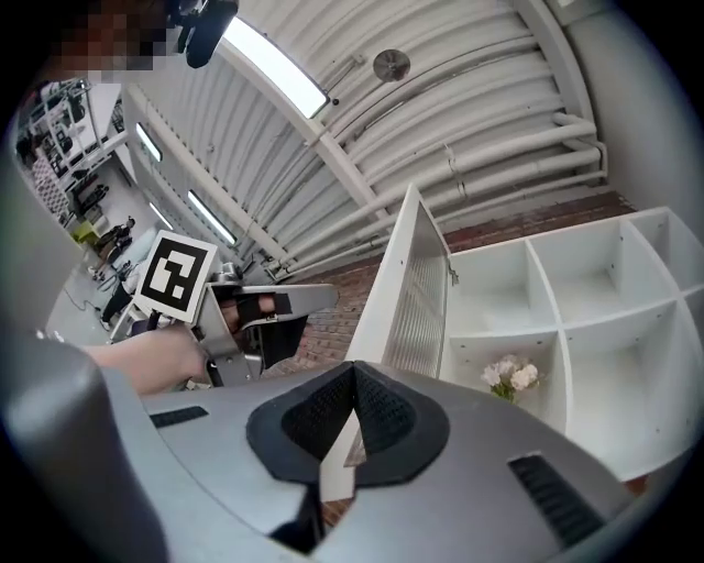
Input: Work out which of the surface at <327, 399> and the surface at <464, 360> is closer to the camera.
Output: surface at <327, 399>
Input: Work out which of the surface at <276, 356> and the surface at <249, 203> is closer to the camera.
Output: surface at <276, 356>
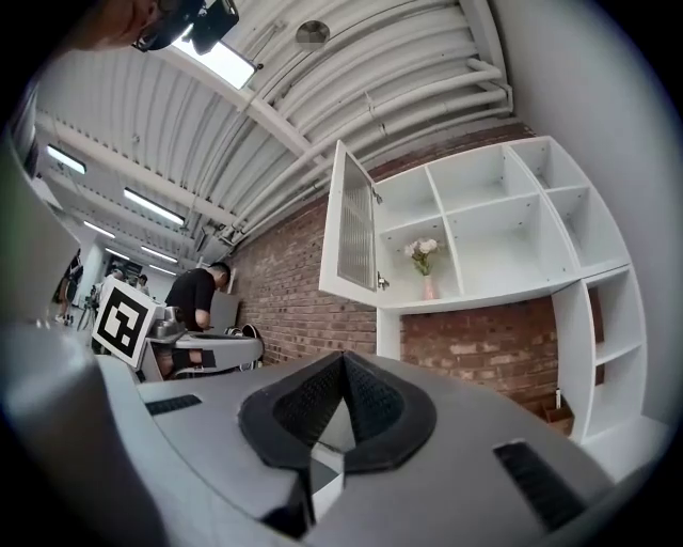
Input: Work out which of the surface at <256, 305> and the surface at <237, 251> is closer to the camera.
Output: surface at <256, 305>
Input: Work out which of the surface at <441, 315> and the surface at <430, 146> is closer to the camera.
Output: surface at <441, 315>
